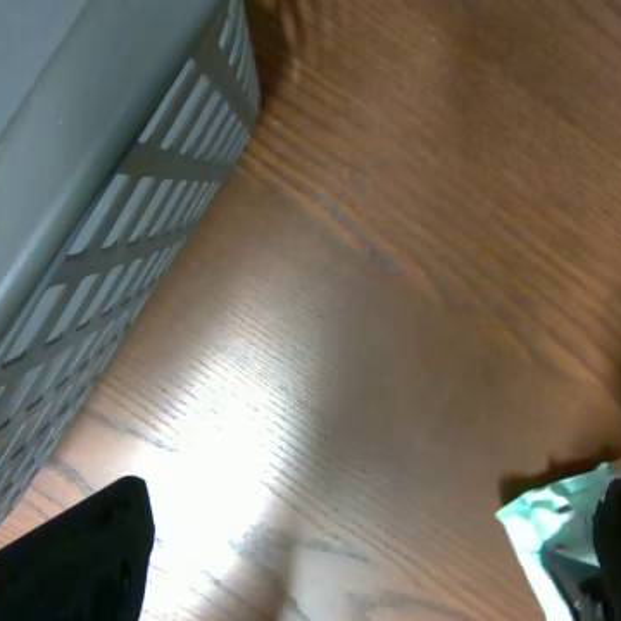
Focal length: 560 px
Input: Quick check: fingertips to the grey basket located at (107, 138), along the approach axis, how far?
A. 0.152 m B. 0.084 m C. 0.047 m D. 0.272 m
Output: C
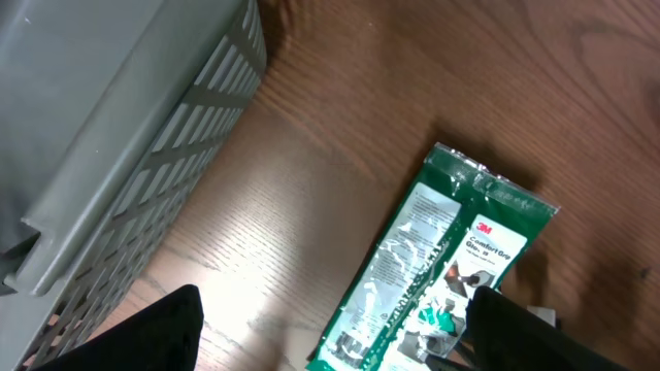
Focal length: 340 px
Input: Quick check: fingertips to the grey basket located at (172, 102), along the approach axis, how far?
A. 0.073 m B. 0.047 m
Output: B
